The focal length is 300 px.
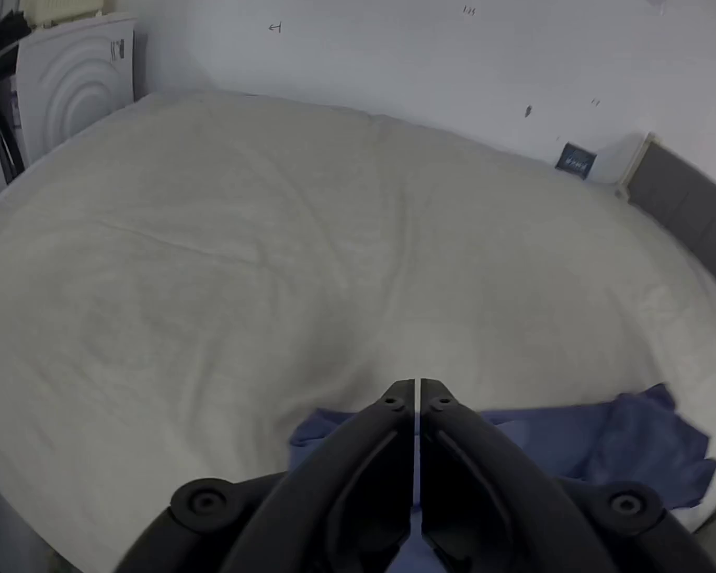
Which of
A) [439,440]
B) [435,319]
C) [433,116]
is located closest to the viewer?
[439,440]

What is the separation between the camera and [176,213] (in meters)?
0.38

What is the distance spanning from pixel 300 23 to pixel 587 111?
1.12 meters

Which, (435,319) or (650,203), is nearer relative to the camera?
(435,319)

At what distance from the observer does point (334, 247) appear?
1.267 feet

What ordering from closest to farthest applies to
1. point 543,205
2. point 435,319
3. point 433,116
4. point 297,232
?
point 435,319, point 297,232, point 543,205, point 433,116

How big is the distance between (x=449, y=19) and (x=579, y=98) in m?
0.57

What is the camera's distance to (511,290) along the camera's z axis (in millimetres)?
392

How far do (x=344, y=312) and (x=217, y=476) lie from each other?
207 mm

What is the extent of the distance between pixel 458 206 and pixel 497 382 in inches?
13.74

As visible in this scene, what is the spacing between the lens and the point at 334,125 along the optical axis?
28.07 inches

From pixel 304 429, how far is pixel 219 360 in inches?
4.00

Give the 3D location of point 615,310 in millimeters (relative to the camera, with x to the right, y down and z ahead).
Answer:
(452, 59, 394)

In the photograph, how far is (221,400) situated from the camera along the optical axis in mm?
242

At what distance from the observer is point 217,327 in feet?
0.94

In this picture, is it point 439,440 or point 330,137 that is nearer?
point 439,440

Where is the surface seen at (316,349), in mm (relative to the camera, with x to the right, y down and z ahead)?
(-42, 62, 293)

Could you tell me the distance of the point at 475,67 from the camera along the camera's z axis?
30.28 inches

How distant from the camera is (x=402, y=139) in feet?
2.41

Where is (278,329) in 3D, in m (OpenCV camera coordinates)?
(-0.081, 0.045, 0.299)

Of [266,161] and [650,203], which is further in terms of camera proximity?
[650,203]

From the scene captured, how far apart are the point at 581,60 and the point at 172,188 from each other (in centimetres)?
126.3

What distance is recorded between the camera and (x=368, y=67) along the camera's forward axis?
0.85 meters
